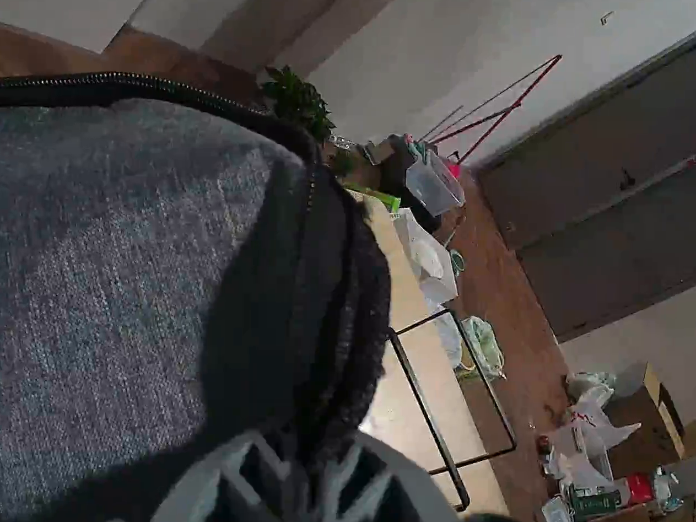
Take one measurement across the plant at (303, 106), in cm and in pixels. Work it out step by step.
Actual size: about 30.6 cm
Opposite edges: (268, 80), (333, 129)
Size in the image = sqrt((333 - 268)^2 + (129 - 80)^2) = 81 px
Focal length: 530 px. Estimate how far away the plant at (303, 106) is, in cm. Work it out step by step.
Distance = focal length * actual size / size in the image = 530 * 30.6 / 81 = 200.2 cm
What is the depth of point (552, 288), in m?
3.971
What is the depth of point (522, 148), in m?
4.096
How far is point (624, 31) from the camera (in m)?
3.070
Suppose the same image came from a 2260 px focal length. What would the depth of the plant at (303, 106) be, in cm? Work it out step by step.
Distance = focal length * actual size / size in the image = 2260 * 30.6 / 81 = 853.8 cm
